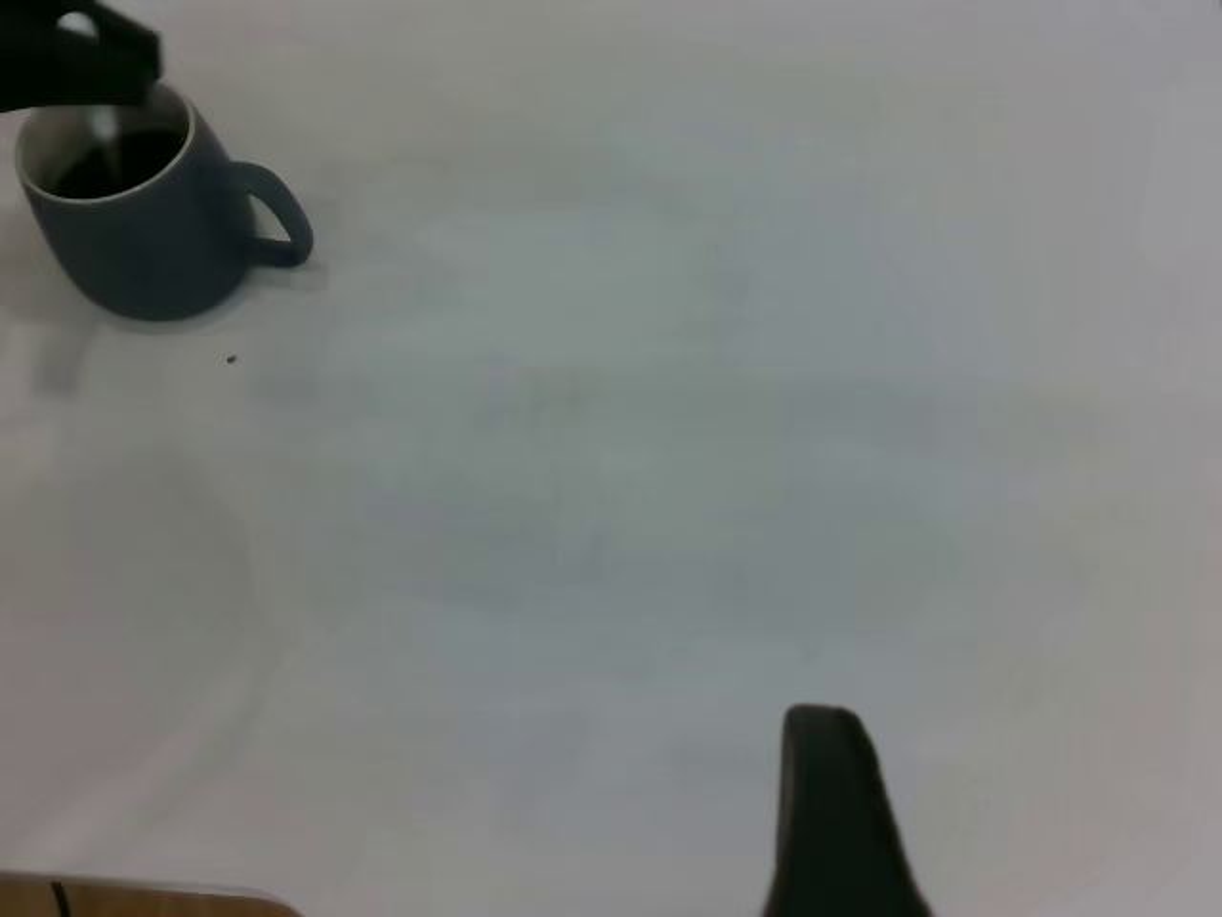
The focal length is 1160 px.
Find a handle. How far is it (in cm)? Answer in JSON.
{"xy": [252, 180], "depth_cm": 54.9}
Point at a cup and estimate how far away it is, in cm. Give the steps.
Location: (159, 249)
Edge pixels: (51, 245), (227, 158)
Size in pixels = sqrt((227 - 51)^2 + (245 - 158)^2) = 196 px
Real size ≈ 9.1 cm
Depth = focal length * real size / size in pixels = 1160 * 9.1 / 196 = 53.9 cm
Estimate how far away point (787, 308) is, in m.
0.581
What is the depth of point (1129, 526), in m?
0.521
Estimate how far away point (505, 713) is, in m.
0.478
